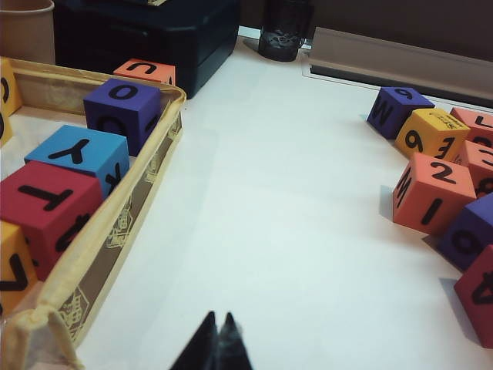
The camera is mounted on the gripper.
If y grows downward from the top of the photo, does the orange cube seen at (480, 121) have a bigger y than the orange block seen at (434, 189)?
No.
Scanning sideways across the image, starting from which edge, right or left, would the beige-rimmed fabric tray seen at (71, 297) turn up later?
Right.
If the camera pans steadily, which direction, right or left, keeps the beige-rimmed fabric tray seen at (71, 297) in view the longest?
Left.
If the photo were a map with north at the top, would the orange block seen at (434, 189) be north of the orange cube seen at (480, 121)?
No.
